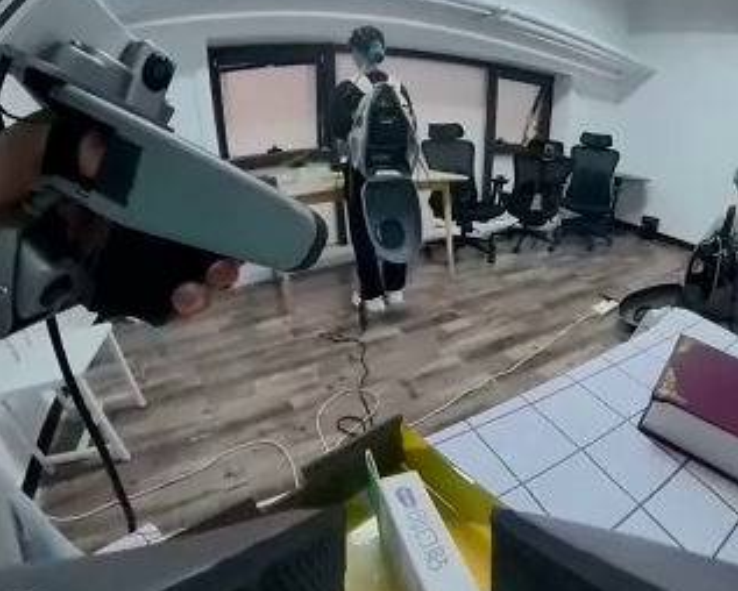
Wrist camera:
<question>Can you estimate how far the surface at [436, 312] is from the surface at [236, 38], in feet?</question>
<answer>7.8</answer>
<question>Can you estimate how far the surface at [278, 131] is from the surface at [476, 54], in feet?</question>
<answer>6.3</answer>
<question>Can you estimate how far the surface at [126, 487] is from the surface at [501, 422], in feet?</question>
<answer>4.6</answer>
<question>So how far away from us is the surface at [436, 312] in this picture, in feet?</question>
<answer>7.0</answer>
